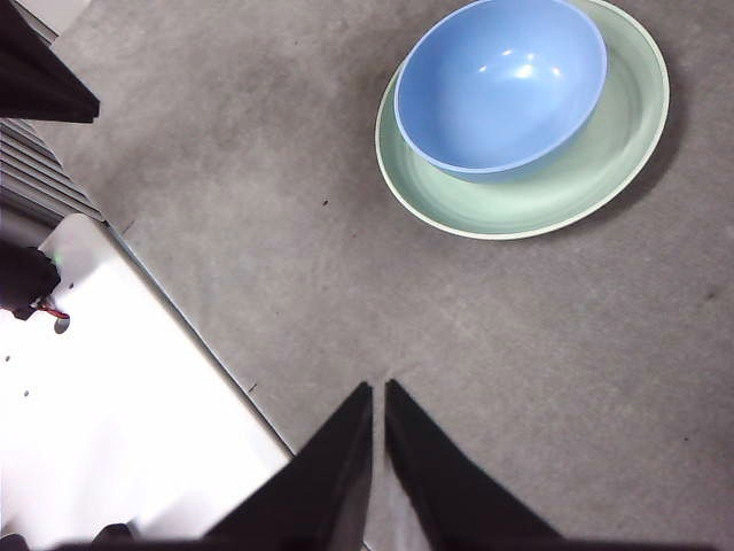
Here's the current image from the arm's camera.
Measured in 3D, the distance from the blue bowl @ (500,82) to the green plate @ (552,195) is 10.3 cm.
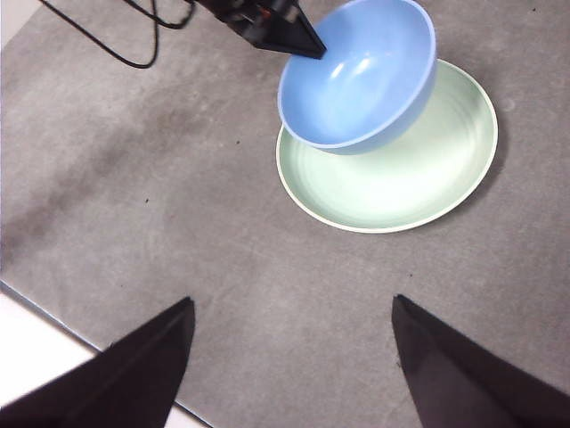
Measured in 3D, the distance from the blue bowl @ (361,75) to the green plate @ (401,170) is 10.0 cm.
